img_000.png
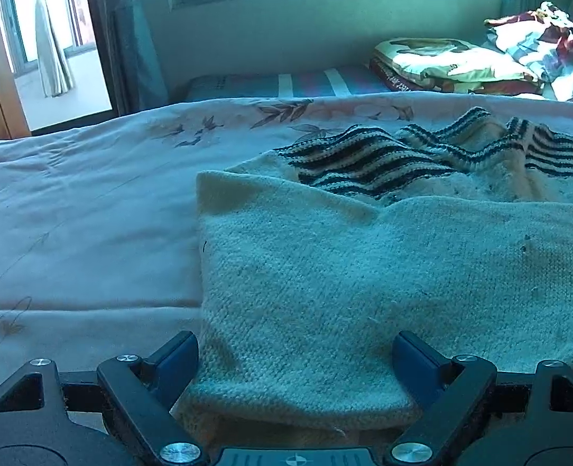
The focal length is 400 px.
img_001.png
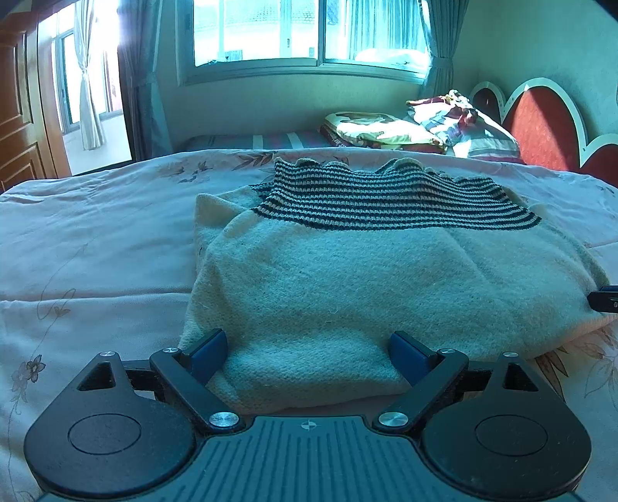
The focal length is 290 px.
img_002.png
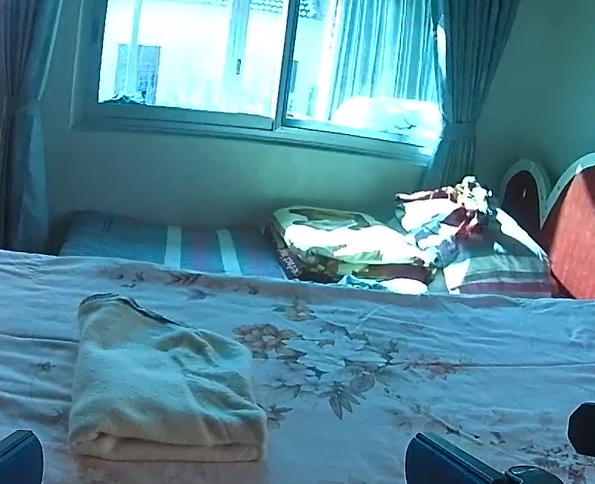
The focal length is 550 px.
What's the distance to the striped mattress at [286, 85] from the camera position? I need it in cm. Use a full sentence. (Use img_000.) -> The depth at the striped mattress at [286, 85] is 149.0 cm.
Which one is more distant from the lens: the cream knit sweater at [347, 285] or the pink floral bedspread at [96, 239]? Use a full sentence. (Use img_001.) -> Ranking the cream knit sweater at [347, 285] and the pink floral bedspread at [96, 239] by depth, the farther comes out as the pink floral bedspread.
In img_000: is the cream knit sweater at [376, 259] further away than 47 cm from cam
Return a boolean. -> false
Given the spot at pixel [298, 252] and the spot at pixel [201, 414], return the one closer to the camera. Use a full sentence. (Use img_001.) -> When the spot at pixel [298, 252] and the spot at pixel [201, 414] are compared by distance to the camera, the closer is the spot at pixel [201, 414].
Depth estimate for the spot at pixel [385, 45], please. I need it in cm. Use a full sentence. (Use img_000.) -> The range from the camera to the spot at pixel [385, 45] is 149.3 cm.
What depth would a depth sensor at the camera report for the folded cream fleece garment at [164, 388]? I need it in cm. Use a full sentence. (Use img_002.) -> The distance from the camera to the folded cream fleece garment at [164, 388] is 53.8 cm.
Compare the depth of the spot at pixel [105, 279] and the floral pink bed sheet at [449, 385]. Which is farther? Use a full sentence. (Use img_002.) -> Of the two, the spot at pixel [105, 279] and the floral pink bed sheet at [449, 385], the farther is the spot at pixel [105, 279].
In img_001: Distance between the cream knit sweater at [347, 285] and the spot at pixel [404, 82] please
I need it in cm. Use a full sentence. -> The direct distance between the cream knit sweater at [347, 285] and the spot at pixel [404, 82] works out to 196.7 cm.
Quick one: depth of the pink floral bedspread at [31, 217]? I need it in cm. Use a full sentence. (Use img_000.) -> Seen from the camera, the pink floral bedspread at [31, 217] lies at a depth of 28.8 cm.
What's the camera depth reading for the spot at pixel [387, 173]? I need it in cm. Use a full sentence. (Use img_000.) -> The picture puts the spot at pixel [387, 173] at a depth of 26.0 cm.
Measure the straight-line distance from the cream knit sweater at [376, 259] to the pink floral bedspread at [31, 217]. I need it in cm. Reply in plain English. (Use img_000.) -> Straight-line distance, the cream knit sweater at [376, 259] to the pink floral bedspread at [31, 217]: 28.0 cm.
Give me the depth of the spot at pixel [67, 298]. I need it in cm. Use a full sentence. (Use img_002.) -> The range from the camera to the spot at pixel [67, 298] is 80.0 cm.
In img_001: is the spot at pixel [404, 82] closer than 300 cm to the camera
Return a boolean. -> true
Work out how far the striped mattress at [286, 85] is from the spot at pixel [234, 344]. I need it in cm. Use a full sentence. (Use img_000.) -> The distance from the striped mattress at [286, 85] to the spot at pixel [234, 344] is 147.5 cm.
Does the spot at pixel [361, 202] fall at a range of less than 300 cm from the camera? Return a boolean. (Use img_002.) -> true
